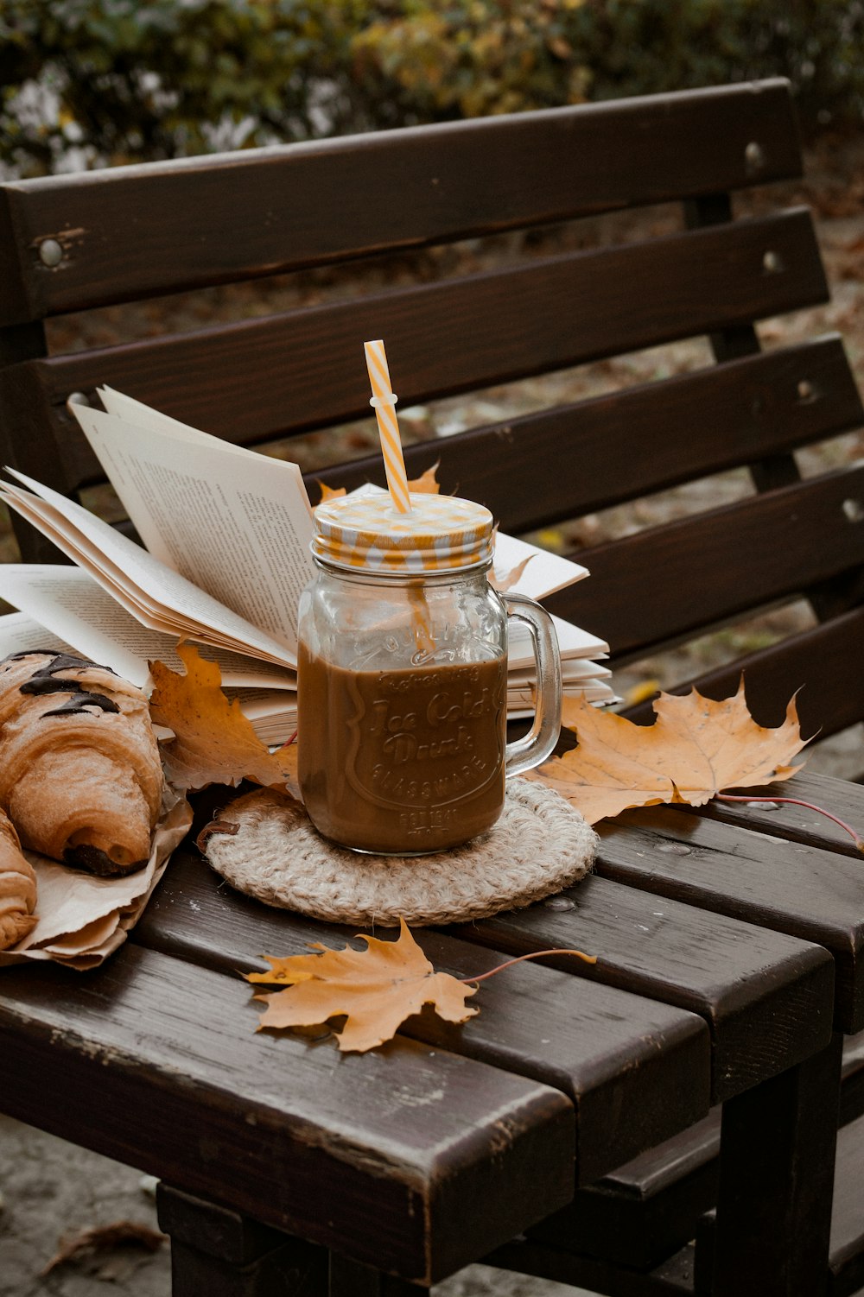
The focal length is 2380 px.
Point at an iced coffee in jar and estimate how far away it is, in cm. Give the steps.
Position in the image: (411, 677)
Edges: (411, 496), (416, 854)
Apparent span = sqrt((416 - 411)^2 + (854 - 496)^2) = 358 px
True span ≈ 14.1 cm
Depth = focal length * true span / apparent span = 2380 * 14.1 / 358 = 93.7 cm
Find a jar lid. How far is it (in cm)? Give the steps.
Position in the image: (403, 534)
Edges: (317, 529), (492, 536)
Apparent span = sqrt((492 - 317)^2 + (536 - 529)^2) = 175 px
True span ≈ 6.8 cm
Depth = focal length * true span / apparent span = 2380 * 6.8 / 175 = 92.5 cm
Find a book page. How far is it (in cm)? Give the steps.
Position in the image: (212, 515)
Edges: (73, 406), (301, 591)
Apparent span = sqrt((301 - 73)^2 + (591 - 406)^2) = 294 px
True span ≈ 13.7 cm
Depth = focal length * true span / apparent span = 2380 * 13.7 / 294 = 110.9 cm
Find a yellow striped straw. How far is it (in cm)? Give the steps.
Position in the image: (387, 424)
Edges: (374, 341), (403, 513)
Apparent span = sqrt((403 - 374)^2 + (513 - 341)^2) = 174 px
True span ≈ 7.1 cm
Depth = focal length * true span / apparent span = 2380 * 7.1 / 174 = 97.1 cm
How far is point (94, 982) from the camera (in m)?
0.879
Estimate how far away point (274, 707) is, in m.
1.082
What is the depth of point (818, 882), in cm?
97.2
